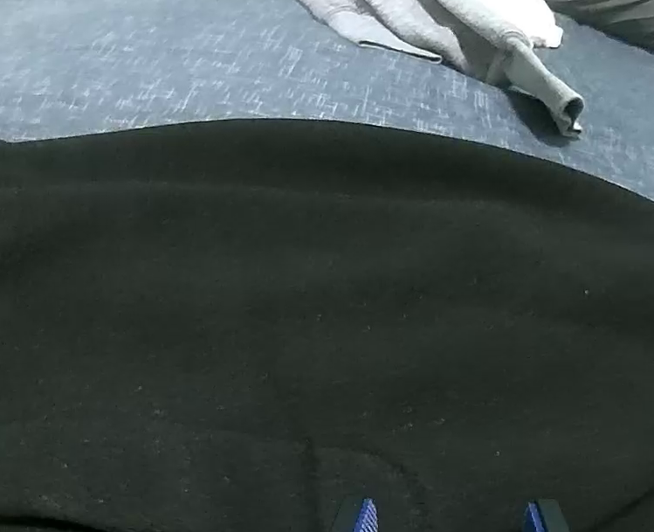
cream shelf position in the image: No cream shelf in view
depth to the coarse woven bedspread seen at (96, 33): 14 in
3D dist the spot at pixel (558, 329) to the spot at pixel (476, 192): 3 in
